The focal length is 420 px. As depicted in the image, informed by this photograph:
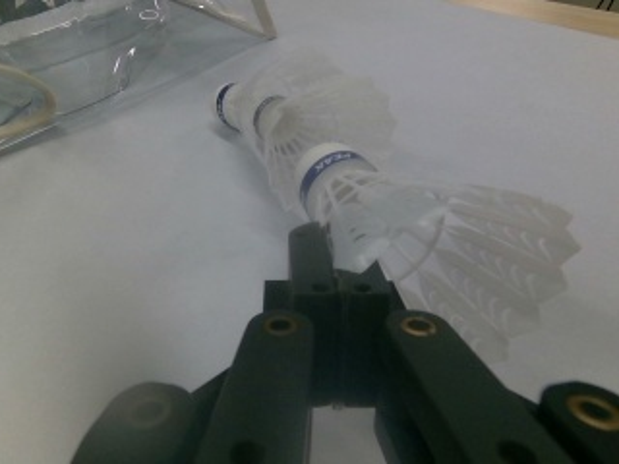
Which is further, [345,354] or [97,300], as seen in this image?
[97,300]

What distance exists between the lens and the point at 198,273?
18.0 cm

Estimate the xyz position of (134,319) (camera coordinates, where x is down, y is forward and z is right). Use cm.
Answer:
(3.5, 16.5, -7.0)

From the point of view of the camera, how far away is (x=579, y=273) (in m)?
0.168

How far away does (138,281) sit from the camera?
17.8 cm

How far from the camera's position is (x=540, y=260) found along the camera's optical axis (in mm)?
128

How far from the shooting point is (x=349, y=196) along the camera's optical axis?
0.129 meters

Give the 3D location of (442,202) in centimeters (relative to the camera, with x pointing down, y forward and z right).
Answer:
(-1.0, 13.6, 4.2)

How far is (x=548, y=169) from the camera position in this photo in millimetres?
211

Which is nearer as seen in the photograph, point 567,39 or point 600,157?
point 600,157

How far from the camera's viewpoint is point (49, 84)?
31.4 cm

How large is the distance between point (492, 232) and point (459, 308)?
0.086ft

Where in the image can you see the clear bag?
(70, 58)

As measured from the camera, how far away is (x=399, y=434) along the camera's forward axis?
0.221 ft

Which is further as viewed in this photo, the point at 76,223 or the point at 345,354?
the point at 76,223

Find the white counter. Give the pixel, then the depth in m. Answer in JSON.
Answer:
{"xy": [70, 290], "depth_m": 0.177}

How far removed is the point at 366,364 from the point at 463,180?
0.503 feet

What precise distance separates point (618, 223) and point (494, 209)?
0.083m

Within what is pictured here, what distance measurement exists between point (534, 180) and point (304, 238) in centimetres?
15.1
